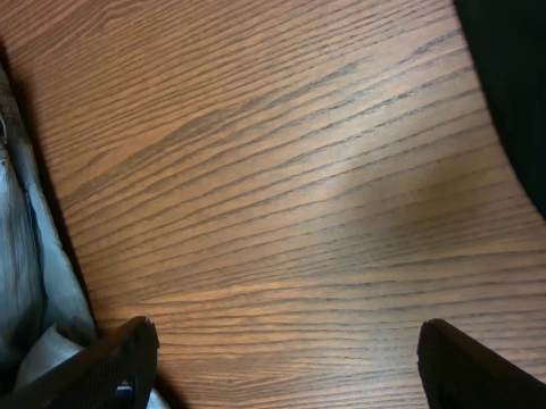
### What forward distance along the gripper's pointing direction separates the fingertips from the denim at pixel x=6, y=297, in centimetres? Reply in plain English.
Along where the gripper points, the separation between its tips and the denim at pixel x=6, y=297 is 15.8cm.

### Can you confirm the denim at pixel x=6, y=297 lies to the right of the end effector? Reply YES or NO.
NO

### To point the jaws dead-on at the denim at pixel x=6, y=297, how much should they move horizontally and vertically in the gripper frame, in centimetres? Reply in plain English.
In the gripper's frame, pointing the fingers straight at the denim at pixel x=6, y=297 calls for a shift of 22.2cm to the left and 11.6cm down.

